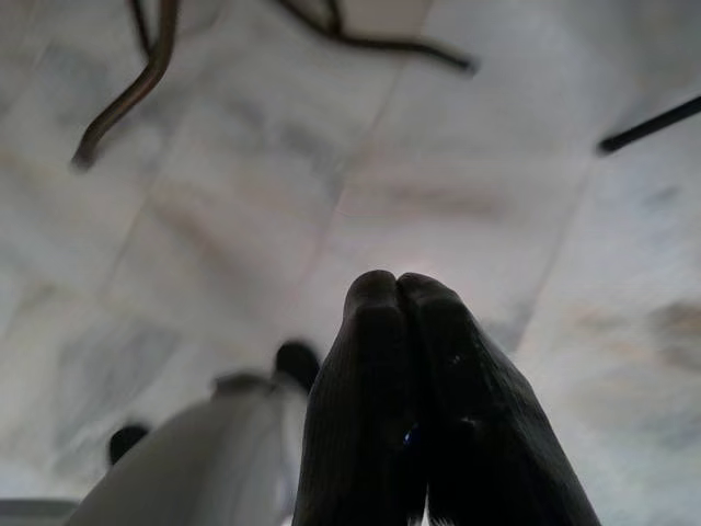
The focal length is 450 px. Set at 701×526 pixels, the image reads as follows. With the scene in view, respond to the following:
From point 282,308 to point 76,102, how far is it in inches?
21.88

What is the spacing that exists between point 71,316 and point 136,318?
101 millimetres

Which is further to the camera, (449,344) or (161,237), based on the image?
(161,237)

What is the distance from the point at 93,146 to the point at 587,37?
0.901 m

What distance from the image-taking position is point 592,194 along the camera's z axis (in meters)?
0.678

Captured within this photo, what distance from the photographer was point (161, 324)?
65.1cm

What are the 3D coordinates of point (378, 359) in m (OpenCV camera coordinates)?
(0.004, 0.014, 0.062)

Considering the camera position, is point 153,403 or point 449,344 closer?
point 449,344

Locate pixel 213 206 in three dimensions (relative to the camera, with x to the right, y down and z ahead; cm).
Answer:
(-21.0, -8.3, 67.4)

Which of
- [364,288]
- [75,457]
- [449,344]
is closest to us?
[449,344]

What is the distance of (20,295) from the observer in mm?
674

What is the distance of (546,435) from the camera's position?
2.40 inches

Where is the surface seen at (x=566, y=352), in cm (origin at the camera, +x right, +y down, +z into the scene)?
(31.5, 13.3, 64.1)

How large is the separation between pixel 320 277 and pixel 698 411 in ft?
1.875

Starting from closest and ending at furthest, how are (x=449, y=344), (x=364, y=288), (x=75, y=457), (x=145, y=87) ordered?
(x=449, y=344) → (x=364, y=288) → (x=145, y=87) → (x=75, y=457)

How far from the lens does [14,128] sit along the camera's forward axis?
80.3 cm

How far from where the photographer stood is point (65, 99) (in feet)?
2.638

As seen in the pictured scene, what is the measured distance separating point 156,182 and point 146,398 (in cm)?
32.8

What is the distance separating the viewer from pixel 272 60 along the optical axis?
745mm

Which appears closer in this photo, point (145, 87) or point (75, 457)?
point (145, 87)

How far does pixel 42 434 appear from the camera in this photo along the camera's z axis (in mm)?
639

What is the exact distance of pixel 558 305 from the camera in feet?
2.128

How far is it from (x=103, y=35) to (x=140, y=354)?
61.0 cm
